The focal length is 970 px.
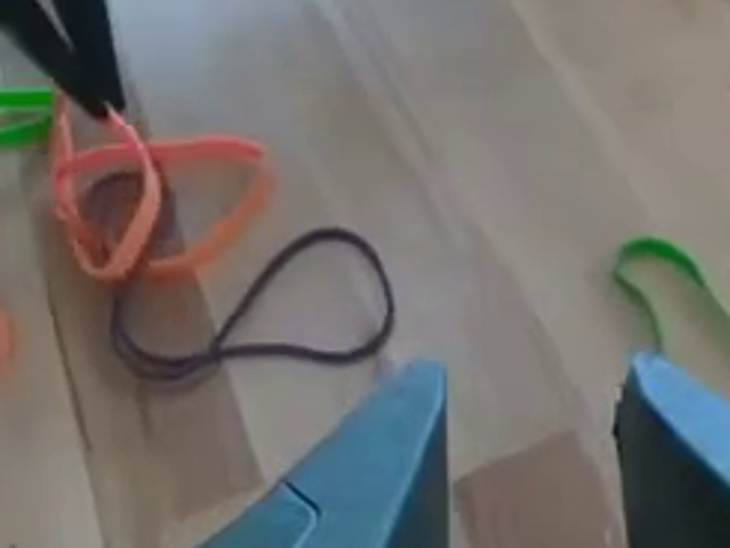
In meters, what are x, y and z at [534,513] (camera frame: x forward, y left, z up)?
(0.250, -0.044, -0.062)

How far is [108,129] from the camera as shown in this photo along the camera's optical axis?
0.330m

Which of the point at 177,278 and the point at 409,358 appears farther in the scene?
the point at 177,278

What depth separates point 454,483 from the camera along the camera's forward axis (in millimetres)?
257

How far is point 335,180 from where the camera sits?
311 mm

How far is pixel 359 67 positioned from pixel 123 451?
14.9 centimetres

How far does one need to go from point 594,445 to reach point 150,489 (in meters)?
0.119

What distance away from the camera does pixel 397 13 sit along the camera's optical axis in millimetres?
345

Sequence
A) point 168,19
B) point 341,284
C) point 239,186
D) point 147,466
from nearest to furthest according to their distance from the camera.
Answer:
point 147,466 → point 341,284 → point 239,186 → point 168,19

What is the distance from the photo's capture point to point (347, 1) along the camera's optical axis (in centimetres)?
35.1

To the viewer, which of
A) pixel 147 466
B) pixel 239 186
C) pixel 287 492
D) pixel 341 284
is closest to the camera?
pixel 287 492

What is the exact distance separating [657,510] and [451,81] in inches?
10.00

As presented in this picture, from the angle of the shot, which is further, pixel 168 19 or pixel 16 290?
pixel 168 19

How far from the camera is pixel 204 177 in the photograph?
317 mm

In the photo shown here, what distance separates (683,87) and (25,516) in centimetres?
23.8

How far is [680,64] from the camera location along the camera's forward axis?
1.049ft

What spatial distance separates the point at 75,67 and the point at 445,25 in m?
0.126

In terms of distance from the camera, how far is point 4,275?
0.306 meters

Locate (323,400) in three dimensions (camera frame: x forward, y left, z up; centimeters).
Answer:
(27.3, 1.1, -3.5)

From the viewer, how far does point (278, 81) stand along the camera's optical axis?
1.096ft

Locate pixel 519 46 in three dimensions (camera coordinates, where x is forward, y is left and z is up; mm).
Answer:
(331, -55, 80)

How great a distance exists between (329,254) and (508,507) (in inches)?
3.69
